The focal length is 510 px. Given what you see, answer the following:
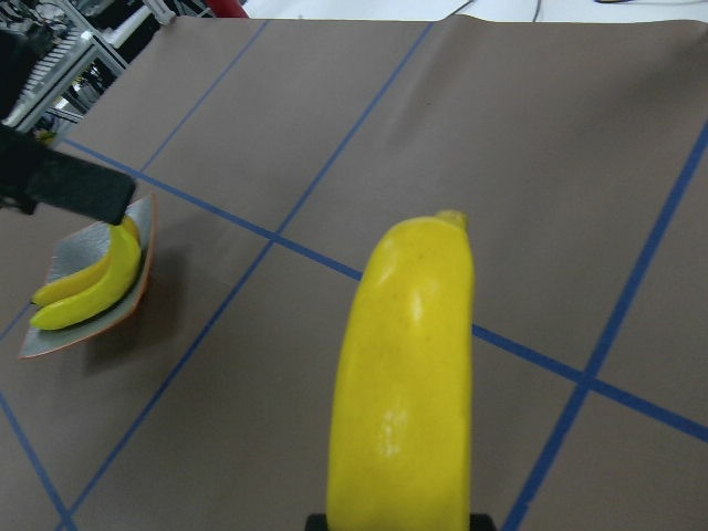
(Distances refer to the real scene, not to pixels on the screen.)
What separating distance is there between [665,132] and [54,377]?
80.1 centimetres

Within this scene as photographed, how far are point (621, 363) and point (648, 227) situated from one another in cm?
12.7

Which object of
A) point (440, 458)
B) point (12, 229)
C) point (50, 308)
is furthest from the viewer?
point (12, 229)

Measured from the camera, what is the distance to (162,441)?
1.845ft

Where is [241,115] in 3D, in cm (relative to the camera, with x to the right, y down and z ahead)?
(-18.8, -24.9, 85.6)

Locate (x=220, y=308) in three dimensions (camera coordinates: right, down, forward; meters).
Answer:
(-0.166, 0.055, 0.633)

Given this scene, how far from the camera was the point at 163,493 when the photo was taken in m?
0.53

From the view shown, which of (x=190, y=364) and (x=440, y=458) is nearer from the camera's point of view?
(x=440, y=458)

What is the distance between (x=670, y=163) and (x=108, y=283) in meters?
0.63

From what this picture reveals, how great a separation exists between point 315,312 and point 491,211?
0.21 metres

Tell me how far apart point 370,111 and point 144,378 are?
0.46 m

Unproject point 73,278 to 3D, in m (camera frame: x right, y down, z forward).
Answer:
(-0.376, 0.019, 0.683)

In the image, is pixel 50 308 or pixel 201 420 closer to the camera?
pixel 201 420

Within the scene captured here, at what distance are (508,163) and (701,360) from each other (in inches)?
10.45

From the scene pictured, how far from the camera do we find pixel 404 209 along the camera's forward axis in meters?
0.58

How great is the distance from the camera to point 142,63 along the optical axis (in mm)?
1195

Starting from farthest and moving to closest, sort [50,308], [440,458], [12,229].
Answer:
[12,229]
[50,308]
[440,458]

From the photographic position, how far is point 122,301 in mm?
642

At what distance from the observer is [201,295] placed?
0.66m

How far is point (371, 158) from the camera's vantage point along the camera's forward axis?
0.65 m

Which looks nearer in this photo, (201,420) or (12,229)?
(201,420)

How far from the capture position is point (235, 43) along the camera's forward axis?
1.01 m

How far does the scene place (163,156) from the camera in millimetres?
908
